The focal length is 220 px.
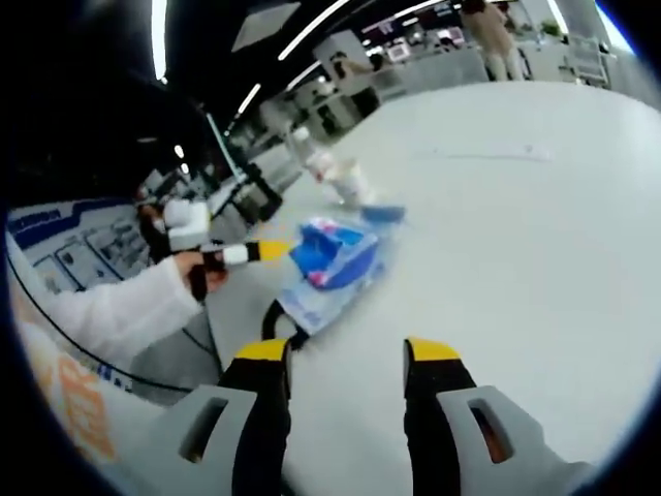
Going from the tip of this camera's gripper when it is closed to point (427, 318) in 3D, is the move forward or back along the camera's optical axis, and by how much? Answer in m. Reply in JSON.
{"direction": "forward", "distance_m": 0.077}

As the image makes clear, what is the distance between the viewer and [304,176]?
0.743 metres

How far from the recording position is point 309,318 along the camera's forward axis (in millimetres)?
248

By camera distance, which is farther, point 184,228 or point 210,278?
point 210,278

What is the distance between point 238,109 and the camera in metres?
3.772

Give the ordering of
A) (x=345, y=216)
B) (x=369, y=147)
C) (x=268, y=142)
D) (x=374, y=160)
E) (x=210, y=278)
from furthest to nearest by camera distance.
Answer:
(x=268, y=142), (x=369, y=147), (x=374, y=160), (x=345, y=216), (x=210, y=278)

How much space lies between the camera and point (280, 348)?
0.288 ft

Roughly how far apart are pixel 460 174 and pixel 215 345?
1.925 ft

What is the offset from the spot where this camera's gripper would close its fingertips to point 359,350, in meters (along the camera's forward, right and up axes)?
(0.092, 0.008, -0.065)

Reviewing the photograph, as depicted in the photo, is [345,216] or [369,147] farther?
[369,147]

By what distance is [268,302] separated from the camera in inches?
14.57

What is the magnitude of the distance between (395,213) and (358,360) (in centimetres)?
20.1

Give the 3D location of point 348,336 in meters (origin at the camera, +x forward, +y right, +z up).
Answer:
(0.241, 0.007, -0.111)

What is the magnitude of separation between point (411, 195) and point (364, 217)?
0.089 m

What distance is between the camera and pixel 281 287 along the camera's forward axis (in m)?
0.377

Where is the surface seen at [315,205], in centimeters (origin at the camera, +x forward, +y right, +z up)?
(52.8, -6.6, 8.9)

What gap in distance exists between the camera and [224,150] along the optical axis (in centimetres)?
56.0

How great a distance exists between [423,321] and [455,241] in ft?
0.355

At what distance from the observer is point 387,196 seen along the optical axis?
1.271 feet

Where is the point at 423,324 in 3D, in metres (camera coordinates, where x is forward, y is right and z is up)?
(0.202, 0.083, -0.085)

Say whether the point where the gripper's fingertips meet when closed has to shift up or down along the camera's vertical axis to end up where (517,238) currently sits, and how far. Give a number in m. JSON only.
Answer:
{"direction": "up", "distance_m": 0.059}

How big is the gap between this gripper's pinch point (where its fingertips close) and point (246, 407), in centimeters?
9.2

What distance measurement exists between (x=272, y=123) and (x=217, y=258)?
4.932m

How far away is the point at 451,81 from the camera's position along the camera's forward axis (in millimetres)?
713

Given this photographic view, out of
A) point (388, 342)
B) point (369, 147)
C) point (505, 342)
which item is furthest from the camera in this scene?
point (369, 147)

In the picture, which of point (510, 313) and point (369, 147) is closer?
point (510, 313)

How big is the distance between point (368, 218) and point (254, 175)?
1.927 ft
